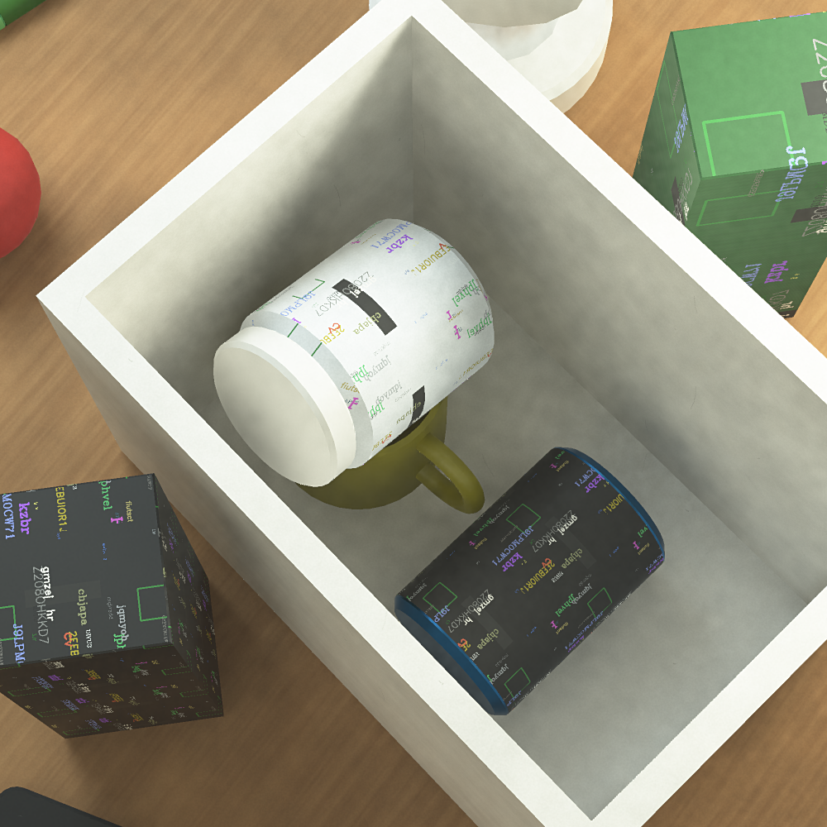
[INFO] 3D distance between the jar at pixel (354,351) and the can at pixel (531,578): 14.7 centimetres
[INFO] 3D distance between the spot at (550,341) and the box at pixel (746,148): 18.9 centimetres
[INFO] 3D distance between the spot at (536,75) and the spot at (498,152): 17.3 centimetres
